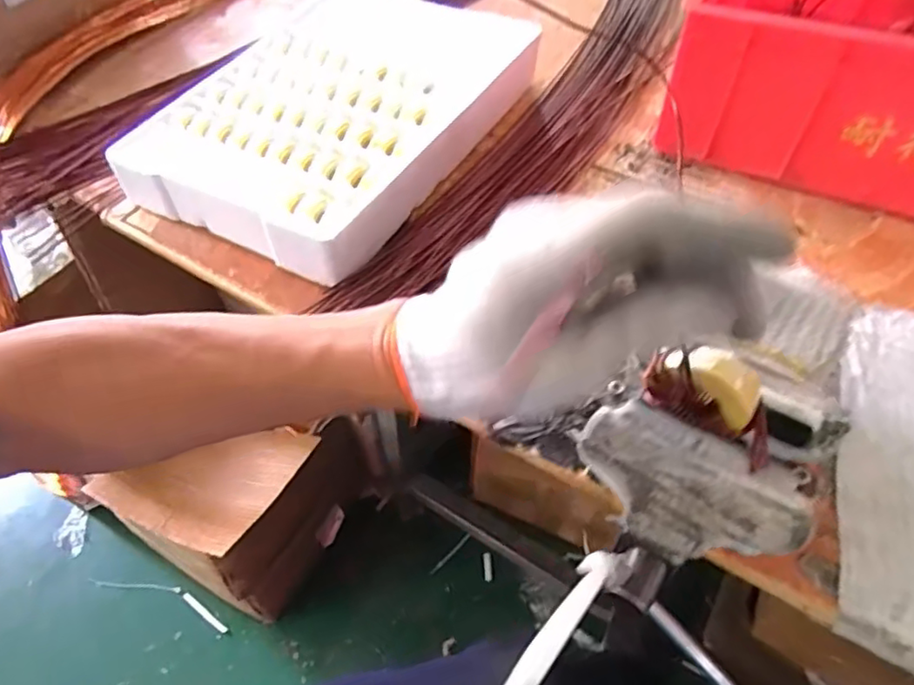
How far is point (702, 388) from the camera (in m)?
0.293
